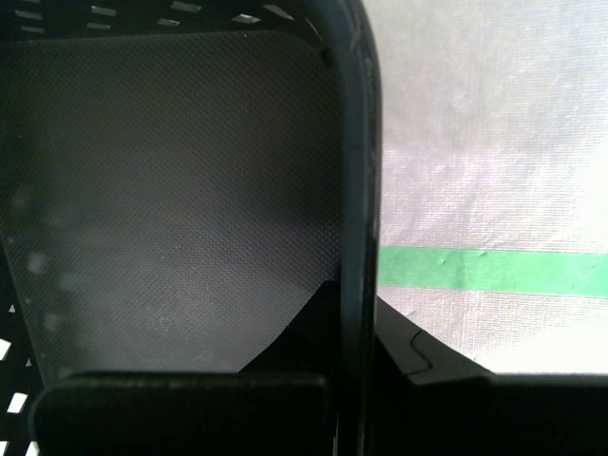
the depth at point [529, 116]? approx. 6 in
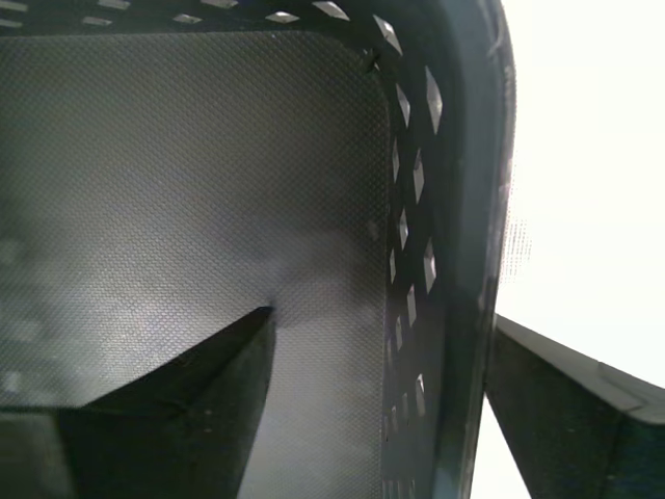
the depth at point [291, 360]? approx. 5 in
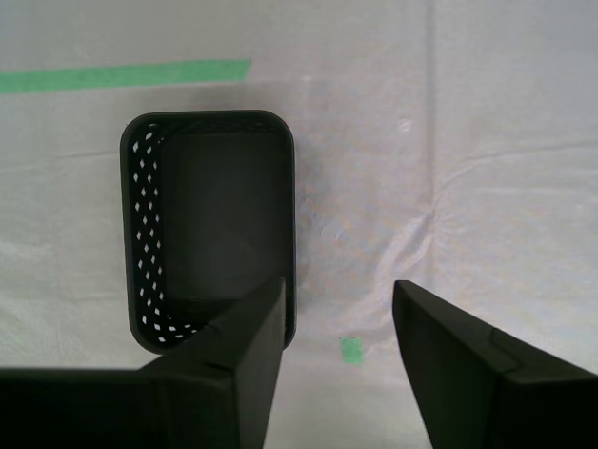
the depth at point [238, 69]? approx. 13 in
